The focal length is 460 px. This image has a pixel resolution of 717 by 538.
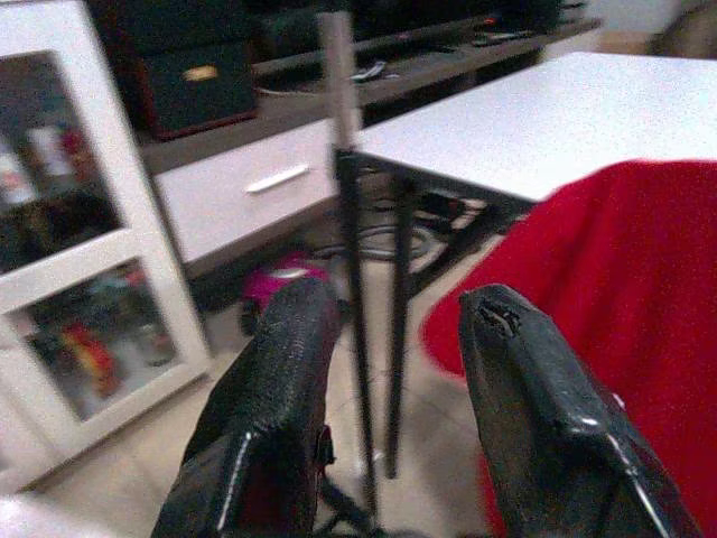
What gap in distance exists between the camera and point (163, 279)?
0.91 meters

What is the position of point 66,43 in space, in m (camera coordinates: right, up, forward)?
(-0.430, 0.335, 0.655)

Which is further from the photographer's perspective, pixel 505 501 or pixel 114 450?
pixel 114 450

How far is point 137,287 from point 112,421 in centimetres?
29.5

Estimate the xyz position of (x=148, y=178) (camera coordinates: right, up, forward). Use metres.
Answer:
(-0.387, 0.169, 0.820)

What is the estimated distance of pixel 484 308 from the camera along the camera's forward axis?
3.36 inches

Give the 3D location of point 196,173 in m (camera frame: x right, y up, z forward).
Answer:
(-0.310, 0.186, 0.852)

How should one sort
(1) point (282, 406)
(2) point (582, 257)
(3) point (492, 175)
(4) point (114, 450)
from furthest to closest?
(4) point (114, 450) → (3) point (492, 175) → (2) point (582, 257) → (1) point (282, 406)

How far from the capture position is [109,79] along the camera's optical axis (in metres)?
0.72

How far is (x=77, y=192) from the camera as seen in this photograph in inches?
30.42

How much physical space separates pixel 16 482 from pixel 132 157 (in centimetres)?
64.5

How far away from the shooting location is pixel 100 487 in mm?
892

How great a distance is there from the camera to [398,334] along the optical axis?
28.92 inches

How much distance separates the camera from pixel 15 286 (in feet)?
2.42

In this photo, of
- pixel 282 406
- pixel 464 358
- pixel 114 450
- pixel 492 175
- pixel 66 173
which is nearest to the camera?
pixel 282 406

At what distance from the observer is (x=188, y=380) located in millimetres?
1056

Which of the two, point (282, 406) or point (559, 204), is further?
point (559, 204)

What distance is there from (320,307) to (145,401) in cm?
104.4

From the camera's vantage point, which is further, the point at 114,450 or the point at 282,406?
the point at 114,450

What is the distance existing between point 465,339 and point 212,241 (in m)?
0.90

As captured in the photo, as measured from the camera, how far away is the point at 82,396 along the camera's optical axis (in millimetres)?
912

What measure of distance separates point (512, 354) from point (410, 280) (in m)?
0.60

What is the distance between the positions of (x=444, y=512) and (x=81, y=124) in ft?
3.06
